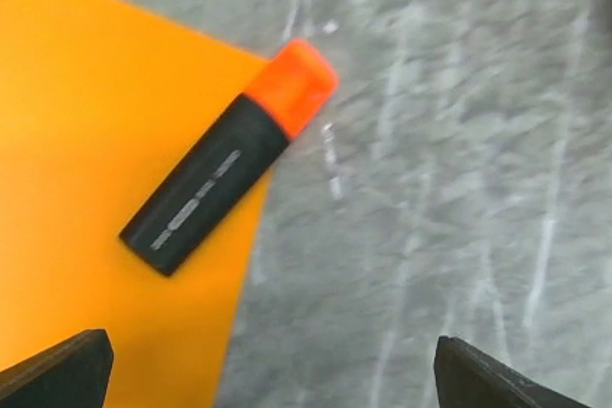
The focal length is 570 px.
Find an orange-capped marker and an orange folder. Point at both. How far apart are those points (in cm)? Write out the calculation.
Orange-capped marker: at (281, 101), depth ~ 21.9 cm
Orange folder: at (38, 104), depth ~ 20.2 cm
Difference in the image plane ~ 8.6 cm
Depth difference = 21.9 - 20.2 = 1.7 cm
Total distance = sqrt(difference in the image plane**2 + depth difference**2) = sqrt(8.6**2 + 1.7**2) = 8.8 cm
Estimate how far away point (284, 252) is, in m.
0.240
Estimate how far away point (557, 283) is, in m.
0.299
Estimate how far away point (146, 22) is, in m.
0.216
